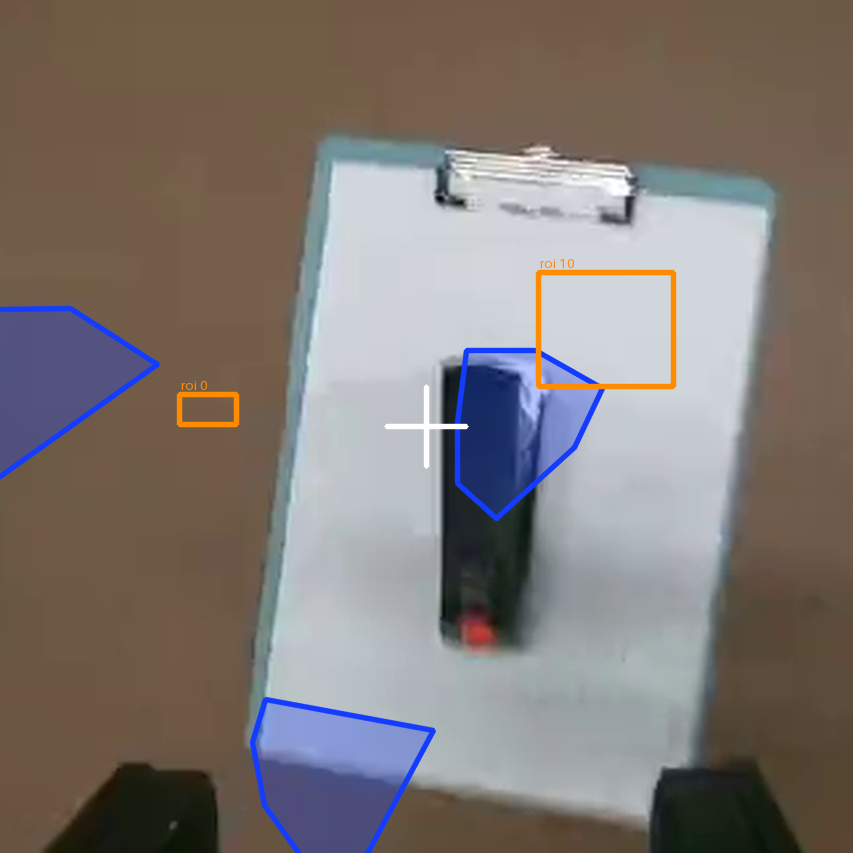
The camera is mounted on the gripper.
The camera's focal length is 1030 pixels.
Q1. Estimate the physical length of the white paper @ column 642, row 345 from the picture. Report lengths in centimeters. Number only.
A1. 30.8

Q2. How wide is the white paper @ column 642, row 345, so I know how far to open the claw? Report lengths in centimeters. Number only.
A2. 21.8

